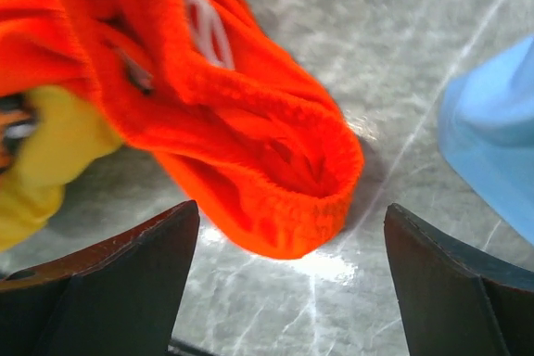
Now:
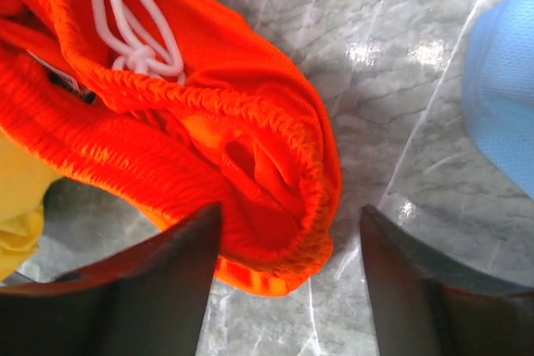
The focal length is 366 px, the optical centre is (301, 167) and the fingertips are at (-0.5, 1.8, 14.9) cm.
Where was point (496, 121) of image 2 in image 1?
[459, 141]
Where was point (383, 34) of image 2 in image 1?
[389, 83]
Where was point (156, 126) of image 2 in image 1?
[205, 122]
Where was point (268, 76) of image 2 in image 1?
[307, 97]
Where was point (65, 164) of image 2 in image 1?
[139, 137]
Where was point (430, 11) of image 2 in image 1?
[421, 73]
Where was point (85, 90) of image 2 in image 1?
[154, 85]
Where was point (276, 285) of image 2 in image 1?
[297, 245]
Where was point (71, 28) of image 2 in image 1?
[191, 36]
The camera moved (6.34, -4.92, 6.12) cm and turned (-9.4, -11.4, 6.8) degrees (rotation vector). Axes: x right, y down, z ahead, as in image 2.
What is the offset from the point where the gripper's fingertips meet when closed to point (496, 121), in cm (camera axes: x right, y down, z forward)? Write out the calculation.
Same point in image 1: (459, 141)
Lens distortion: small
Without the rotation = (459, 141) rotated by (9.4, 11.4, -6.8) degrees = (553, 46)
Parallax in y = 46 - 121 = -75 px
Pixels from centre = 46 - 167 = -121 px
Depth = (focal length × move down - pixels from centre × move ahead) / parallax = (366 × (-4.92) - (-121) × 6.12) / (-75) = (-1800.72 - (-740.52)) / (-75) = -1060.2 / (-75) = 14.1 cm
Right of the camera = (x - centre x) × depth / focal length = (496 - 301) × 14.1 / 366 = 7.5 cm
Down from the camera = (y - centre y) × depth / focal length = (121 - 167) × 14.1 / 366 = -1.8 cm
Offset = (right, down, depth) - fingertips = (7.5, -1.8, 14.1) - (-0.5, 1.8, 14.9) = (8.0, -3.6, -0.8) cm
Between the fingers? no
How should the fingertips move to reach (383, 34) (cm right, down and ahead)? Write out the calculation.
Same point in image 1: (389, 83)
Lens distortion: small
Without the rotation = (389, 83) rotated by (9.4, 11.4, -6.8) degrees = (463, -8)
Parallax in x = 463 - 383 = 80 px
Pixels from centre = 463 - 301 = 162 px
Depth = (focal length × move right - pixels from centre × move ahead) / parallax = (366 × 6.34 - 162 × 6.12) / 80 = (2320.44 - 991.44) / 80 = 1329 / 80 = 16.6 cm
Right of the camera = (x - centre x) × depth / focal length = (383 - 301) × 16.6 / 366 = 3.7 cm
Down from the camera = (y - centre y) × depth / focal length = (34 - 167) × 16.6 / 366 = -6.0 cm
Offset = (right, down, depth) - fingertips = (3.7, -6.0, 16.6) - (-0.5, 1.8, 14.9) = (4.2, -7.8, 1.7) cm
Between the fingers? no
